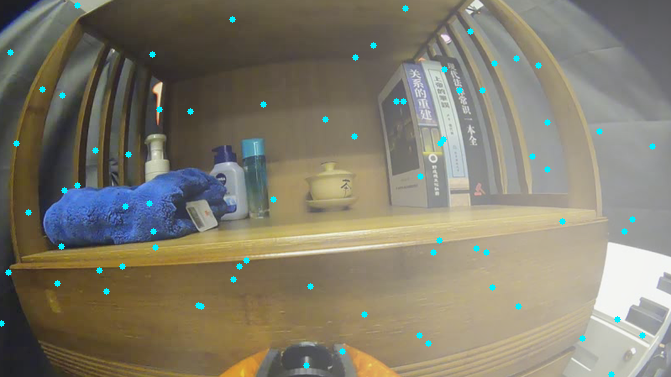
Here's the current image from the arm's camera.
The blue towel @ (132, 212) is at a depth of 17.4 centimeters.
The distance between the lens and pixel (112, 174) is 29.9 centimeters.
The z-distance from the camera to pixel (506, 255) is 14.8 centimeters.
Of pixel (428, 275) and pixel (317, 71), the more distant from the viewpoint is pixel (317, 71).
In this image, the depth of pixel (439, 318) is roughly 13.8 centimeters.
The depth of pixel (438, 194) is 34.6 centimeters.
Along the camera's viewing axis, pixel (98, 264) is 12.1 centimeters out.
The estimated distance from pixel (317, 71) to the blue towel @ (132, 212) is 49.1 centimeters.
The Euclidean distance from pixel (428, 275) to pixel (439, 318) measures 3.3 centimeters.
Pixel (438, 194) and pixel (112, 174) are 45.3 centimeters apart.
